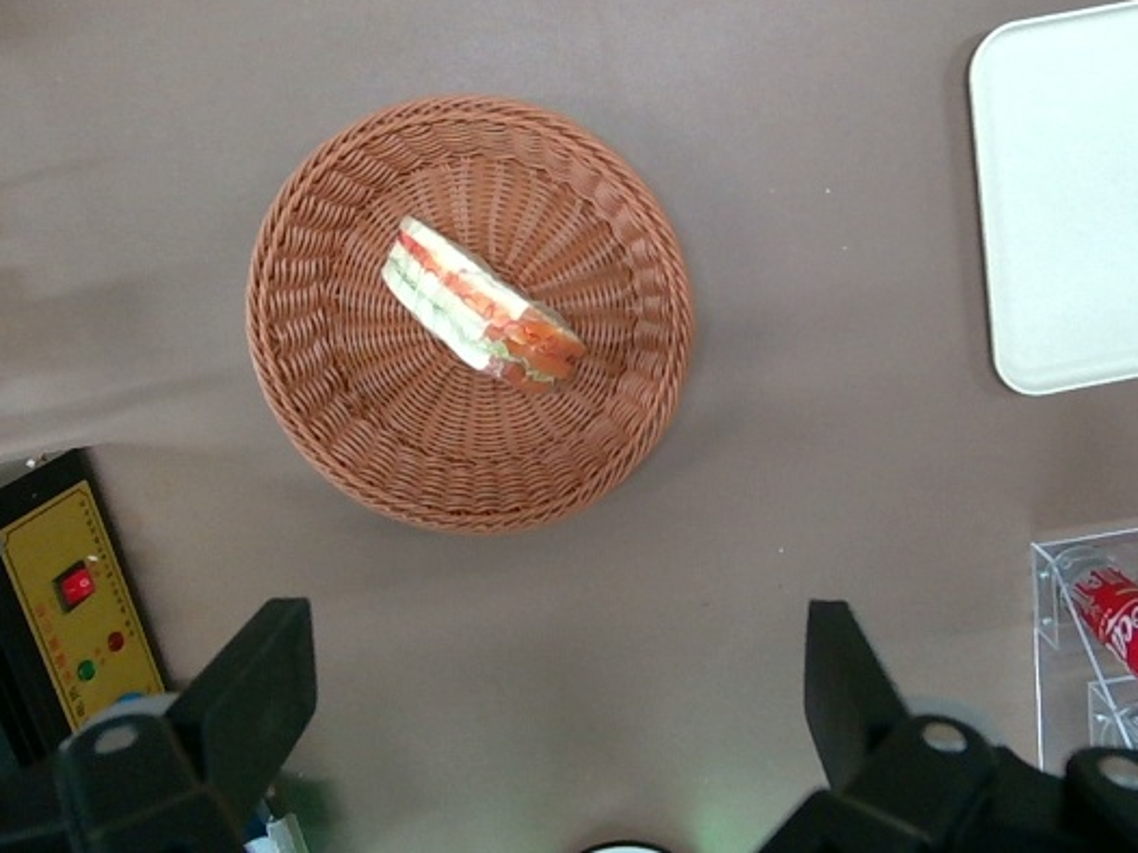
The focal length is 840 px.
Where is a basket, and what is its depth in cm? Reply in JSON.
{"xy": [429, 440], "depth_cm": 60.9}
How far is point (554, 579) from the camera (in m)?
0.651
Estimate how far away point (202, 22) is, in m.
0.561
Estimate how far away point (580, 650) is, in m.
0.665
